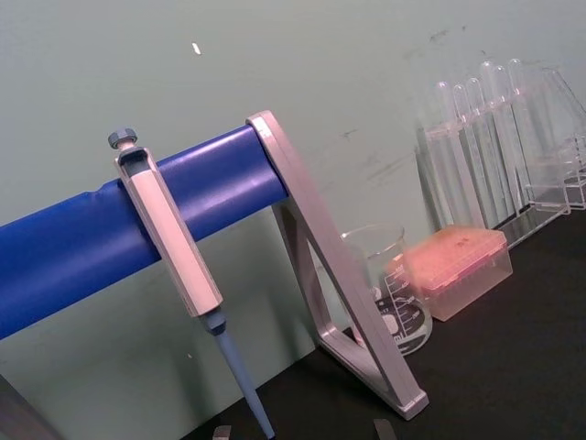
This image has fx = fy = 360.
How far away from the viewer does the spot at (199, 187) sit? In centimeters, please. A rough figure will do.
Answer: approximately 28 centimeters
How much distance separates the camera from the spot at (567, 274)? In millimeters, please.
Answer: approximately 461 millimeters
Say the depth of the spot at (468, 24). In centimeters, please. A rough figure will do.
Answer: approximately 60 centimeters
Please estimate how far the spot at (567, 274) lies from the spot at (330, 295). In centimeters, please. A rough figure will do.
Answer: approximately 31 centimeters
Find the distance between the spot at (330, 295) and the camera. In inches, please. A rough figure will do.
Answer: approximately 19 inches
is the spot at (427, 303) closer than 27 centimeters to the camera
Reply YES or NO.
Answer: NO
